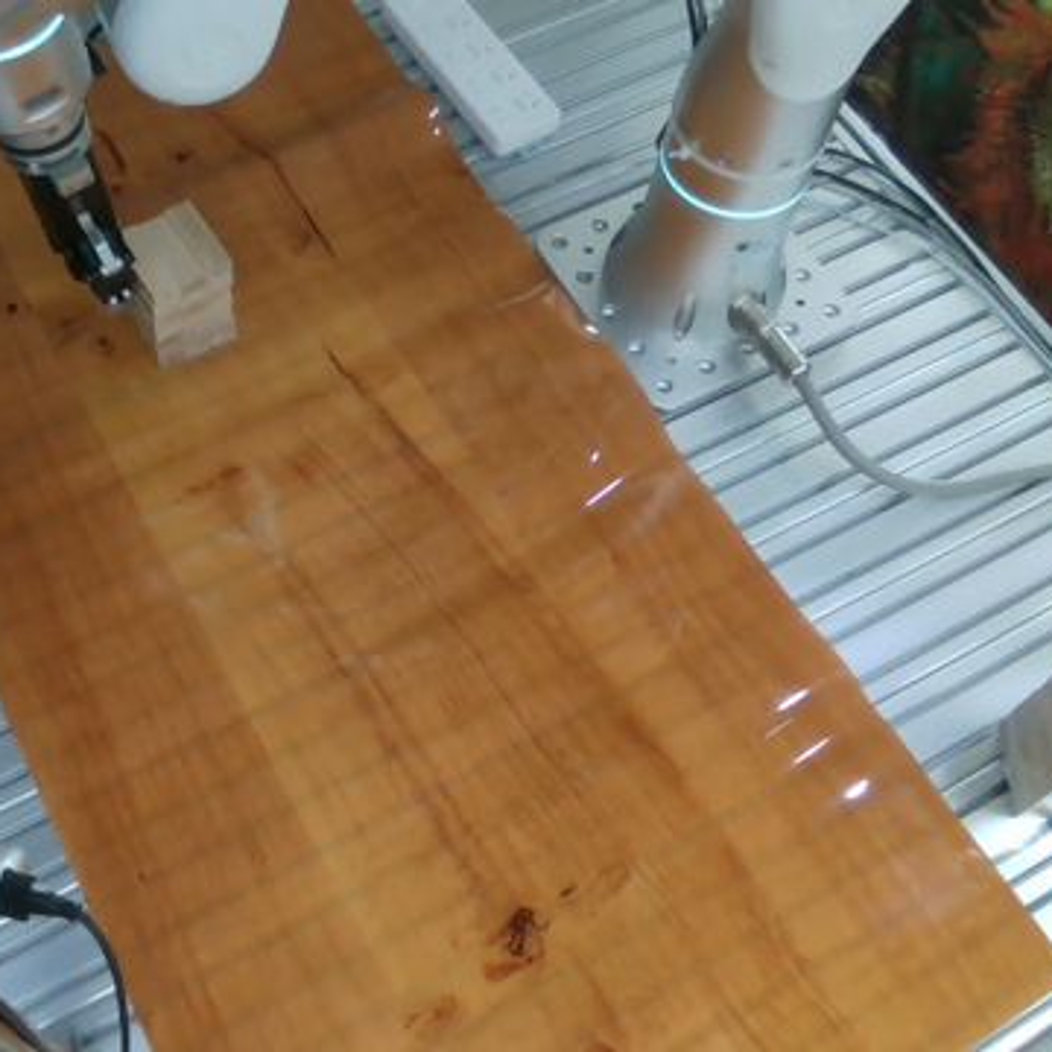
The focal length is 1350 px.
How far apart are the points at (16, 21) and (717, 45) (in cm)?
49.1
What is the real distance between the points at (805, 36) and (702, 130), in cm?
13.2
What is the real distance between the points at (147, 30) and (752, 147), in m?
0.481
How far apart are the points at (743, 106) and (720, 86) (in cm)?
2.3
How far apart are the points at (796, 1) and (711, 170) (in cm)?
18.4
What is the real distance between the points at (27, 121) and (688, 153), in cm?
50.1
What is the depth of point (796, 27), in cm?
89.7
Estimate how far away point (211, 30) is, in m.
0.766
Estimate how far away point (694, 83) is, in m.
1.019
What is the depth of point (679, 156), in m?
1.072
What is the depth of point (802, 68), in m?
0.937
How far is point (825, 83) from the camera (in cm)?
95.8
